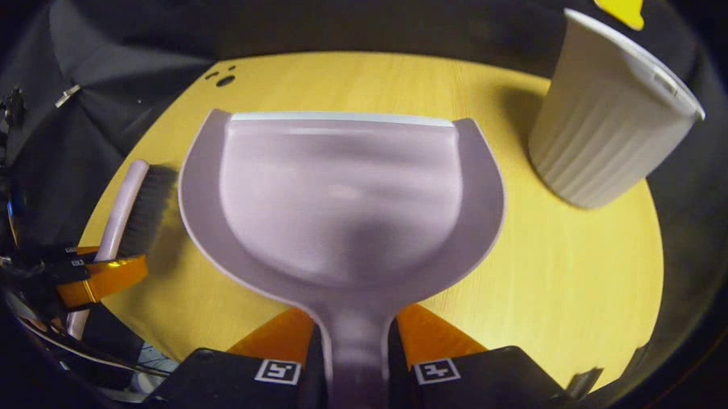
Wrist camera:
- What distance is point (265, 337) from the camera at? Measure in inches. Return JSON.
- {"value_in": 3.4}
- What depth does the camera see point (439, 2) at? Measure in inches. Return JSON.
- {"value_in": 11.4}
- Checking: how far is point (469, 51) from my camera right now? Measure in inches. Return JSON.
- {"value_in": 15.2}
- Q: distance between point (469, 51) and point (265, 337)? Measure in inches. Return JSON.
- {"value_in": 21.9}
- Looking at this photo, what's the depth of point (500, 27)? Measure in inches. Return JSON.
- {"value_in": 12.1}
